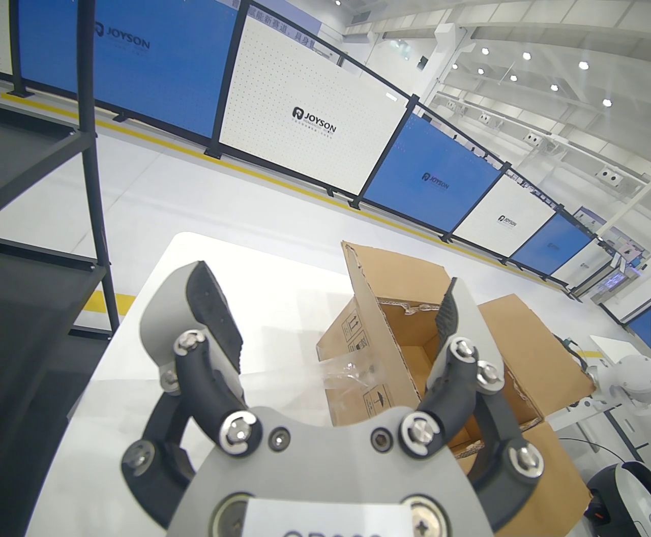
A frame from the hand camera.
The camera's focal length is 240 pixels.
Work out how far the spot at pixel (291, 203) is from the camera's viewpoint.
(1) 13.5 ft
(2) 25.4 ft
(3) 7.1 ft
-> (3)
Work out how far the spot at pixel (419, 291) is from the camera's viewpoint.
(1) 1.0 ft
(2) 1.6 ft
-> (2)
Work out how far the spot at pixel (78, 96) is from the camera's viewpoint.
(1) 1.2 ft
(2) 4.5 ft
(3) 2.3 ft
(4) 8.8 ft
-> (1)
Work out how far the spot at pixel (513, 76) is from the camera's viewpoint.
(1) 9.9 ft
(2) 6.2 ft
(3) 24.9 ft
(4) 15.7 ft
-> (4)
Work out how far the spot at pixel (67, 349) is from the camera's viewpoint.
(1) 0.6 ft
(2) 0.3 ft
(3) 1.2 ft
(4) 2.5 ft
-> (4)
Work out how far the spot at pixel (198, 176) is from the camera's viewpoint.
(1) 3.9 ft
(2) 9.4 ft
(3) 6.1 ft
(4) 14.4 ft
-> (3)
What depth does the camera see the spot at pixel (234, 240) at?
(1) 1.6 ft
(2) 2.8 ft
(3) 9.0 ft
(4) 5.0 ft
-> (4)
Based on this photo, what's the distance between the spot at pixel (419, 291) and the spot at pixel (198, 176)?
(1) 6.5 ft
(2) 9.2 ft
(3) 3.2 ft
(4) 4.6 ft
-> (1)
